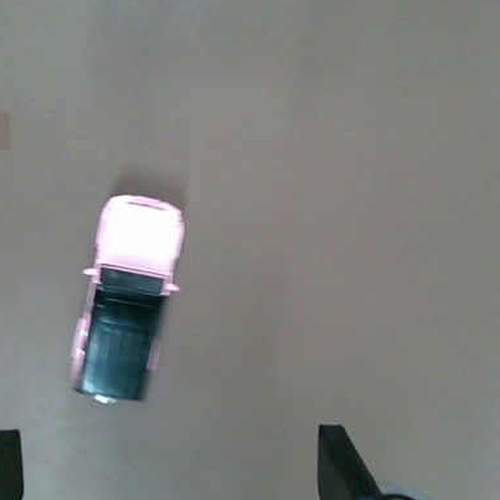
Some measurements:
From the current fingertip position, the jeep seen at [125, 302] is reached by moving 37 millimetres left, 17 millimetres up and 140 millimetres forward.
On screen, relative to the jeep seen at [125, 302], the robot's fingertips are lower.
